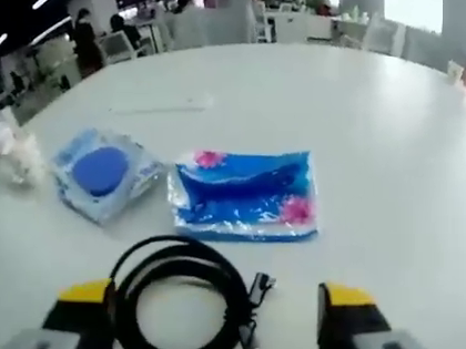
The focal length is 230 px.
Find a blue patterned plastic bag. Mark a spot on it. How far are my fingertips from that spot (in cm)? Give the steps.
Where the fingertips would meet: pixel (232, 278), depth ≈ 12.8 cm
Blue patterned plastic bag: pixel (245, 195), depth ≈ 21.6 cm
Ahead = object depth - fingertip depth = 21.6 - 12.8 = 8.8 cm
Right of the fingertips ≈ 1.9 cm
Down from the fingertips ≈ -4.4 cm
Distance = √(ahead² + right² + down²) = √(8.8² + 1.9² + (-4.4)²) = 10.0 cm
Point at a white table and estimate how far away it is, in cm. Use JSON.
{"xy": [403, 170], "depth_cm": 21.8}
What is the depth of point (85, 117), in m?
0.488
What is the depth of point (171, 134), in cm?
34.5
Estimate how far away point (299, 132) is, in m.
0.301
